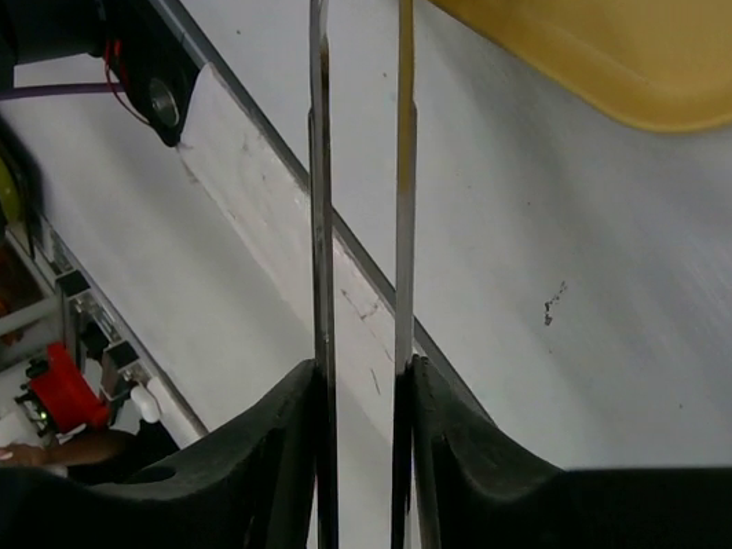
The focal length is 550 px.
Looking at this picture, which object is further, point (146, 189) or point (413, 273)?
point (146, 189)

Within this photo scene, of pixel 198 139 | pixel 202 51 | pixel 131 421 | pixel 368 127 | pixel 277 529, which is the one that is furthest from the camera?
pixel 131 421

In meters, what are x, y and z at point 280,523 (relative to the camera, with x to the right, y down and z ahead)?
(-0.013, 0.039, 0.083)

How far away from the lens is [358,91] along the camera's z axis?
23.2 cm

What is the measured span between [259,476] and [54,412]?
881mm

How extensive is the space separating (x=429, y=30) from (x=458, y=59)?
15 mm

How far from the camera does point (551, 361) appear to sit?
0.222 meters

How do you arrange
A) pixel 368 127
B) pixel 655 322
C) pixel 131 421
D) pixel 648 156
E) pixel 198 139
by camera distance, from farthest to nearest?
pixel 131 421 → pixel 198 139 → pixel 368 127 → pixel 655 322 → pixel 648 156

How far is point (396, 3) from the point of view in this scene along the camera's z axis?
199 mm

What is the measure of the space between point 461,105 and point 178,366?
0.515 metres

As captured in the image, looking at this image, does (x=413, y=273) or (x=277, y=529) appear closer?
(x=277, y=529)

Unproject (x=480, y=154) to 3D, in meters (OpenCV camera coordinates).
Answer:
(0.043, -0.044, 0.202)

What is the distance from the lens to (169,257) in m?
0.485

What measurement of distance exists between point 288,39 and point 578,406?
0.672 feet

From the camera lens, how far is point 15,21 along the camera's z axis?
30.1 cm

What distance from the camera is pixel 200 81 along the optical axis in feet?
1.024

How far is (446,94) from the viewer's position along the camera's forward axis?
0.661 feet

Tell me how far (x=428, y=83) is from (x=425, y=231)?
6.4cm

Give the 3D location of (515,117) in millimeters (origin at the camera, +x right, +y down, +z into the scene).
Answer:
(51, -54, 186)

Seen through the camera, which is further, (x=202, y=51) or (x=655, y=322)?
(x=202, y=51)

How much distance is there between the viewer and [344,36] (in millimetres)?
224

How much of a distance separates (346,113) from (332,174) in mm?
34

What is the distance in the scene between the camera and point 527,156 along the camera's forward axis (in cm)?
18.9
